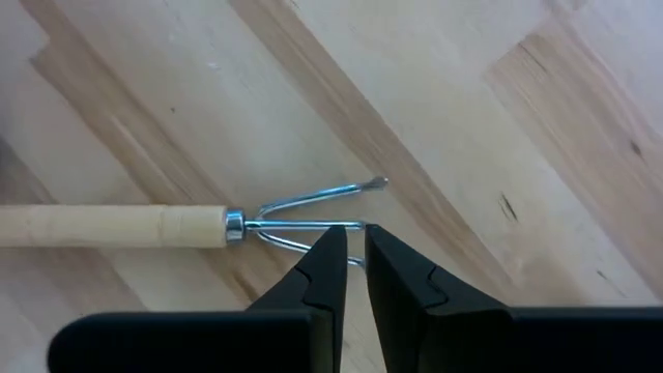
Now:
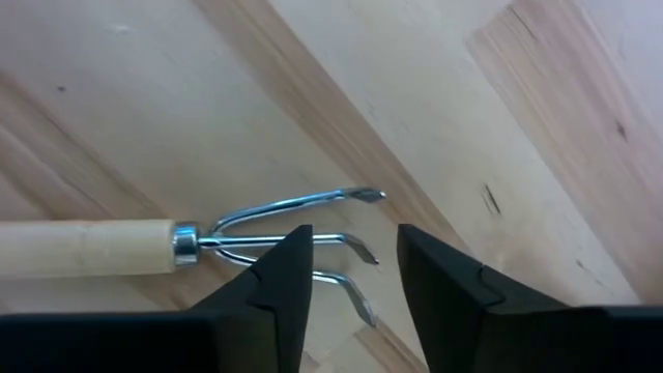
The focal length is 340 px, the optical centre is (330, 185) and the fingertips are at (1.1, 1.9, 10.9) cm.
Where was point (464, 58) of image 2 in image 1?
[481, 87]
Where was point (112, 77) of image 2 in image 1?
[205, 100]
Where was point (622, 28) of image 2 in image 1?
[630, 61]
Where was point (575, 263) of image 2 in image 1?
[595, 272]
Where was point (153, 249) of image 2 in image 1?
[211, 228]
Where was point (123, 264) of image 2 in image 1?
[190, 239]
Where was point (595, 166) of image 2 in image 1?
[610, 181]
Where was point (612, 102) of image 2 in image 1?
[626, 125]
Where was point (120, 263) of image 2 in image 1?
[188, 238]
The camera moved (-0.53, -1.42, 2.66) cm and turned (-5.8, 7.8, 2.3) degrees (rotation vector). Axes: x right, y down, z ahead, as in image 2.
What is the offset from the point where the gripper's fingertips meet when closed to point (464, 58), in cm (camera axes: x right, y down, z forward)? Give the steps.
Same point in image 1: (481, 87)
Lens distortion: small
With the camera's turn undone = (481, 87) rotated by (5.8, -7.8, -2.3) degrees = (428, 49)
Parallax in x = 428 - 464 = -36 px
Pixels from centre = 428 - 330 = 98 px
Depth = (focal length × move right - pixels from centre × move ahead) / parallax = (340 × (-0.53) - 98 × 2.66) / (-36) = (-180.2 - 260.68) / (-36) = -440.88 / (-36) = 12.2 cm
Right of the camera = (x - centre x) × depth / focal length = (464 - 330) × 12.2 / 340 = 4.8 cm
Down from the camera = (y - centre y) × depth / focal length = (58 - 185) × 12.2 / 340 = -4.6 cm
Offset = (right, down, depth) - fingertips = (4.8, -4.6, 12.2) - (1.1, 1.9, 10.9) = (3.7, -6.5, 1.3) cm
Between the fingers? no
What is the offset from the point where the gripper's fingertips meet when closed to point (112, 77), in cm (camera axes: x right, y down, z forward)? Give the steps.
Same point in image 1: (205, 100)
Lens distortion: small
With the camera's turn undone = (205, 100) rotated by (5.8, -7.8, -2.3) degrees = (140, 62)
Parallax in x = 140 - 112 = 28 px
Pixels from centre = 140 - 330 = -190 px
Depth = (focal length × move right - pixels from centre × move ahead) / parallax = (340 × (-0.53) - (-190) × 2.66) / 28 = (-180.2 - (-505.4)) / 28 = 325.2 / 28 = 11.6 cm
Right of the camera = (x - centre x) × depth / focal length = (112 - 330) × 11.6 / 340 = -7.4 cm
Down from the camera = (y - centre y) × depth / focal length = (77 - 185) × 11.6 / 340 = -3.7 cm
Offset = (right, down, depth) - fingertips = (-7.4, -3.7, 11.6) - (1.1, 1.9, 10.9) = (-8.5, -5.6, 0.7) cm
Between the fingers? no
